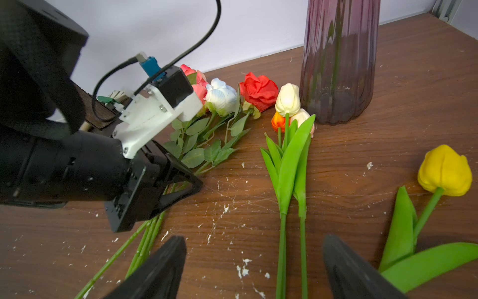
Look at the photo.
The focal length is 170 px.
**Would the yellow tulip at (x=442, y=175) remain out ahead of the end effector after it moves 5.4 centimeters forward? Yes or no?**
Yes

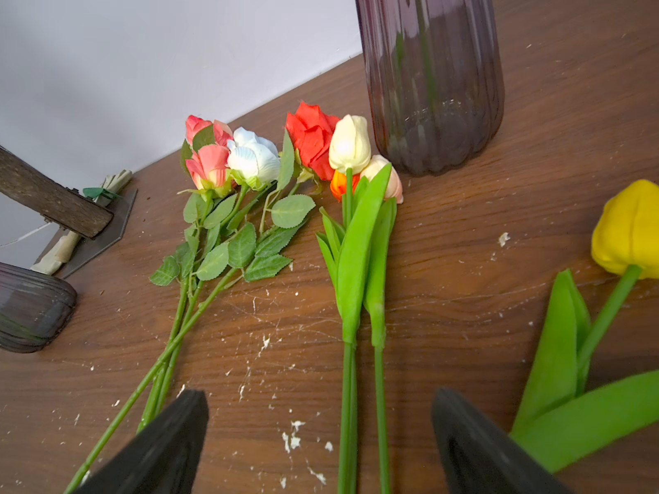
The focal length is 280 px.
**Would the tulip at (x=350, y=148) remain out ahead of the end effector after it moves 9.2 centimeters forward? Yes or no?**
Yes

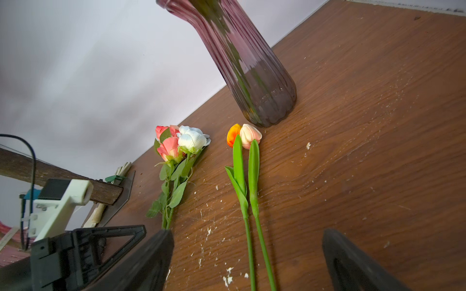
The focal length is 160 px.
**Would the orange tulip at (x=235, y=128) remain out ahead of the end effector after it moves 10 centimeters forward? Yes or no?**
Yes

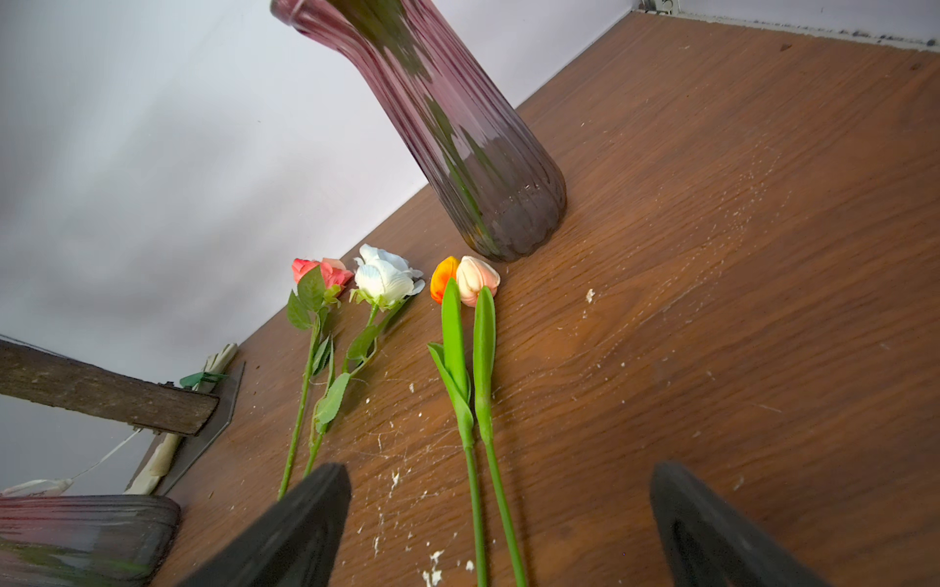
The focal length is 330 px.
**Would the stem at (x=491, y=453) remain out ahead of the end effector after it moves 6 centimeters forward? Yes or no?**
Yes

